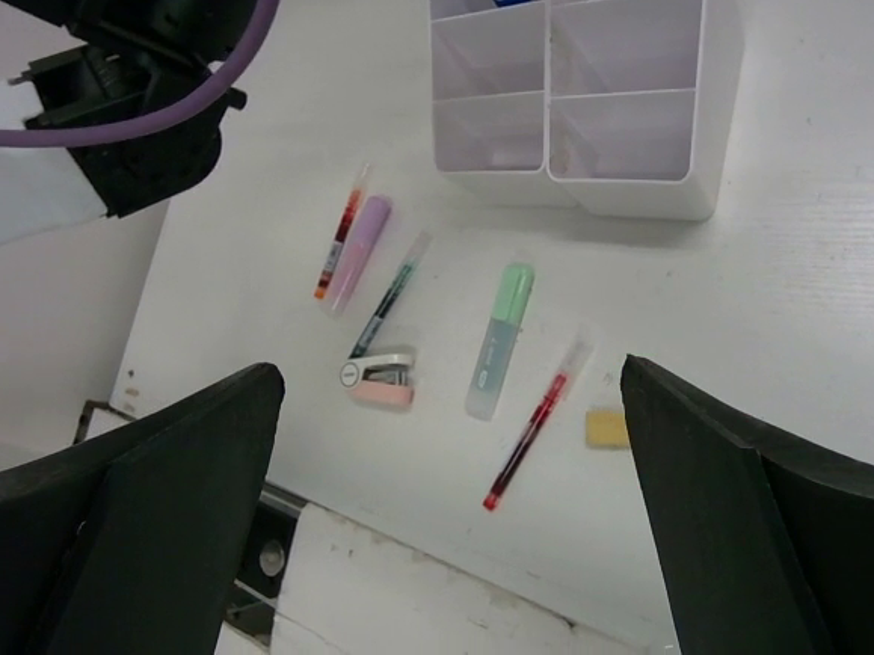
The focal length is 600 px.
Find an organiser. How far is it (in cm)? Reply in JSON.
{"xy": [621, 44], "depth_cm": 38.7}
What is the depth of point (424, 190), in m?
0.542
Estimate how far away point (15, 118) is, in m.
0.261
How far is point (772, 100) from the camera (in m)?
0.396
